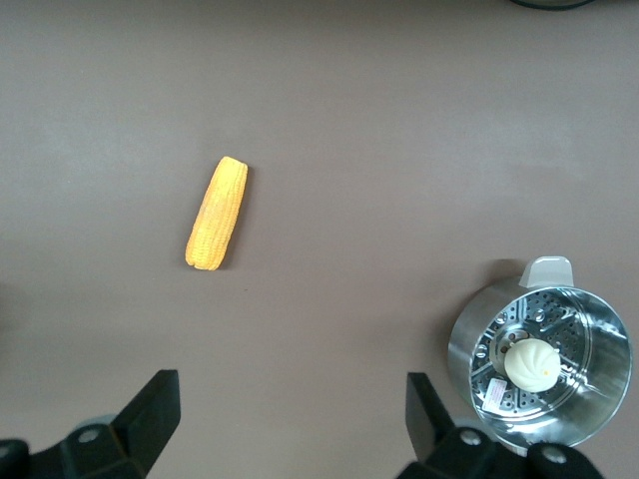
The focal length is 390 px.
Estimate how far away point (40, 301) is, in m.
0.54
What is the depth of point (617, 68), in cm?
56.5
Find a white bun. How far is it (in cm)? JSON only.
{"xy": [530, 364], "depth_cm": 56.1}
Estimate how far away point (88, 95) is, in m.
0.51
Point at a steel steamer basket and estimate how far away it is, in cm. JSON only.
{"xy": [469, 350], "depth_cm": 52.4}
